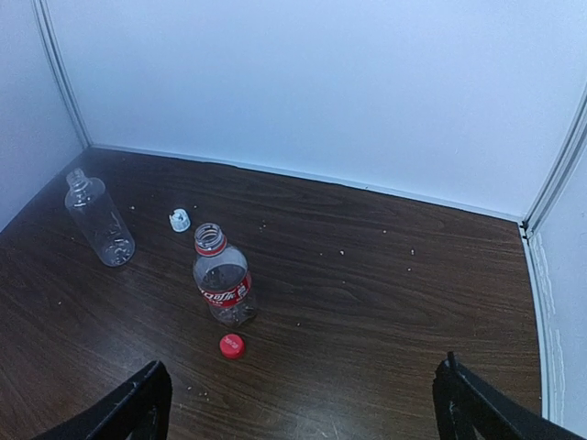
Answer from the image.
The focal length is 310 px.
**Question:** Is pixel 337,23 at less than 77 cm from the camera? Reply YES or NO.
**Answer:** YES

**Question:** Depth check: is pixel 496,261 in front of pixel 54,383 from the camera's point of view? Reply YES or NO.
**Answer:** NO

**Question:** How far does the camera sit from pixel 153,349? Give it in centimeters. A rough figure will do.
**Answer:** 36

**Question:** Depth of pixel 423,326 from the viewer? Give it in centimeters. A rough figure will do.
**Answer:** 38

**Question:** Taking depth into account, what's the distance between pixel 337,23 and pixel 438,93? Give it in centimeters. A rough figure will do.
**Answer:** 20

